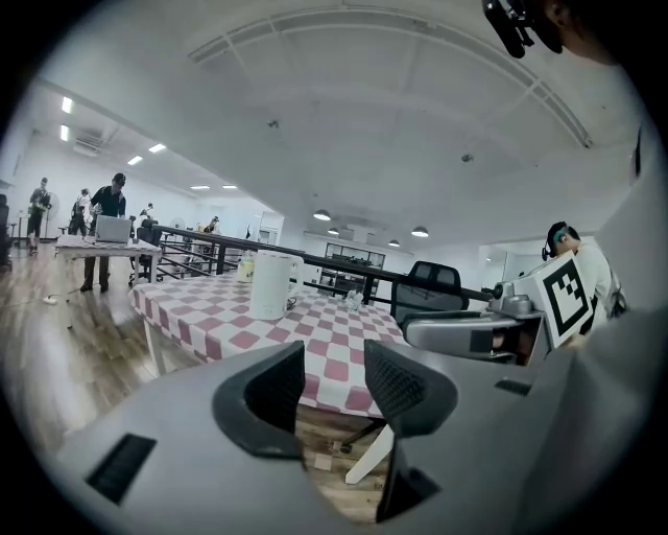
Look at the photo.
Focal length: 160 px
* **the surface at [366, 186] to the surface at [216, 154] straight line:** 3.6 m
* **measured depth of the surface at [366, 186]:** 4.1 m
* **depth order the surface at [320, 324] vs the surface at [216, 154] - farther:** The surface at [216, 154]
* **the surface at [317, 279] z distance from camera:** 8.8 m
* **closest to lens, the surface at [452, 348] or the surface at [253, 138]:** The surface at [452, 348]
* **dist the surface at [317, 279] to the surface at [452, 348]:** 8.8 m
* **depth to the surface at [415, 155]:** 2.5 m
